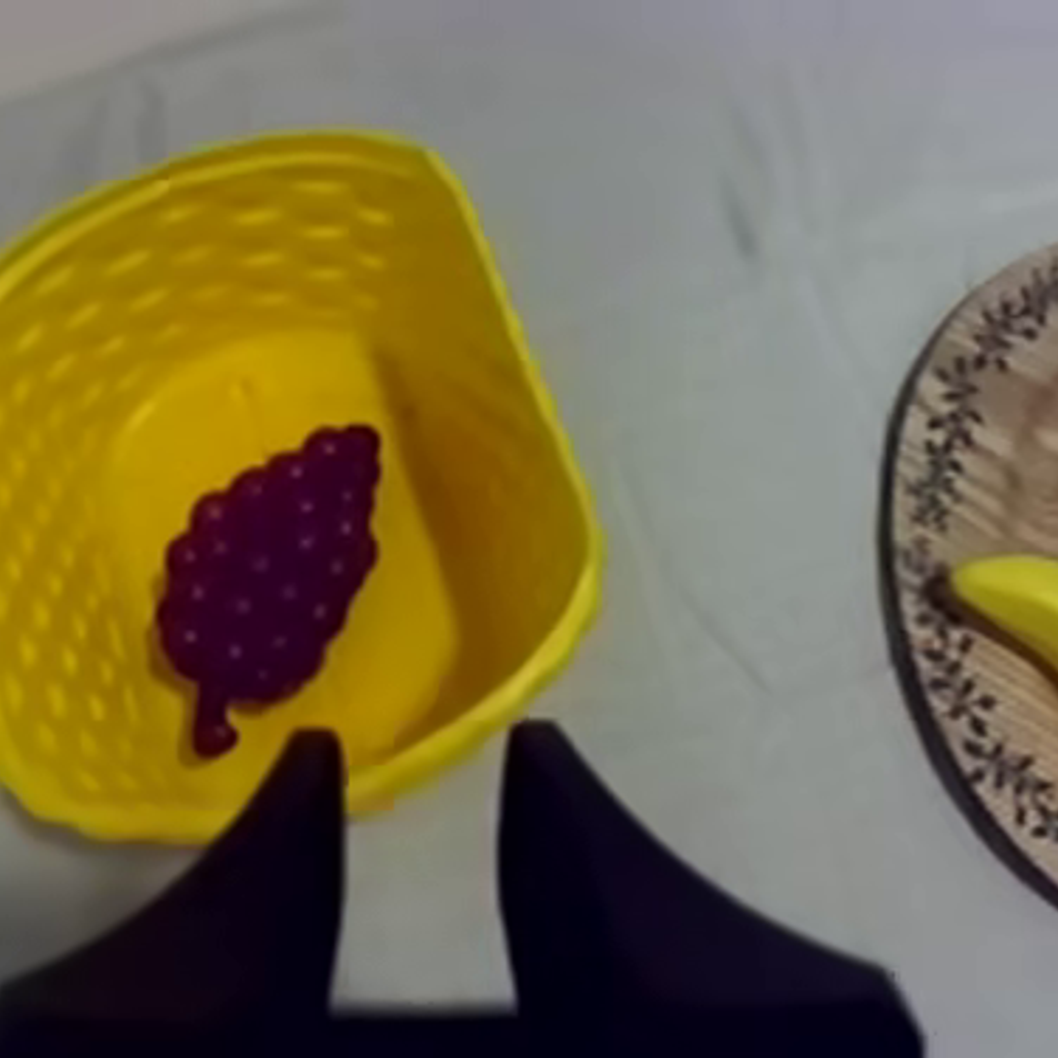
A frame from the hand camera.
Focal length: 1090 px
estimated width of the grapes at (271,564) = 6.8 cm
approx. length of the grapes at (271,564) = 11.7 cm
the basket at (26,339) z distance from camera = 39.7 cm
